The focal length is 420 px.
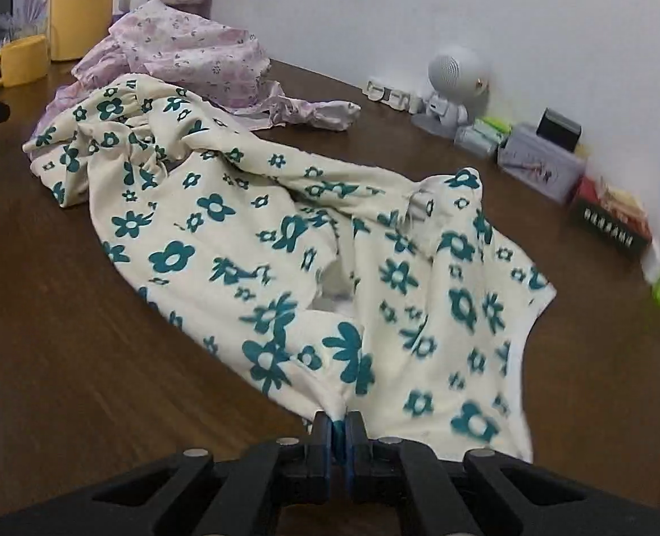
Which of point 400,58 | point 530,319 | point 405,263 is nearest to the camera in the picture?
point 405,263

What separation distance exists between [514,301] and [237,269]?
19.8cm

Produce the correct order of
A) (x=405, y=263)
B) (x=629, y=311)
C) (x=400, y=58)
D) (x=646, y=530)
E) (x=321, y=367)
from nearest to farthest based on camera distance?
(x=646, y=530) → (x=321, y=367) → (x=405, y=263) → (x=629, y=311) → (x=400, y=58)

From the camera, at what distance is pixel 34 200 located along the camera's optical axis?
0.300m

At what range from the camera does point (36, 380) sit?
7.17 inches

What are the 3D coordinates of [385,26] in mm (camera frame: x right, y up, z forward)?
(87, 393, 606)

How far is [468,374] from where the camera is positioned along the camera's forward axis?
0.187 meters

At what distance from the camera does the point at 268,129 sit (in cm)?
46.0

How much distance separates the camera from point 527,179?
48.9 centimetres

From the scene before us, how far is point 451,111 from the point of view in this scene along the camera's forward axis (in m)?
0.541

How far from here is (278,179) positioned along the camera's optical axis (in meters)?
0.241

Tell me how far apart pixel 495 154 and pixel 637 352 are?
325mm

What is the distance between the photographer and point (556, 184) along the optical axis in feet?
1.538

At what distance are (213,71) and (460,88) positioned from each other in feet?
1.017

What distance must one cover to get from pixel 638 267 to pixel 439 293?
36.1 centimetres

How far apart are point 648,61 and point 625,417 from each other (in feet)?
1.452

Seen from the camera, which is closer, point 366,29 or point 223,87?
point 223,87

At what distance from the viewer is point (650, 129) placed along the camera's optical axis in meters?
0.412

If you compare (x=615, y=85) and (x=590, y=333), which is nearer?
(x=590, y=333)

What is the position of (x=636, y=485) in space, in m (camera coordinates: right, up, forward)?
(0.193, -0.129, 0.189)

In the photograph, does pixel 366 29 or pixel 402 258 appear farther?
pixel 366 29

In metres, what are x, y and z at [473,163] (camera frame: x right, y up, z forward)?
(0.175, 0.132, 0.497)

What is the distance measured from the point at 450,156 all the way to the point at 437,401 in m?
0.395
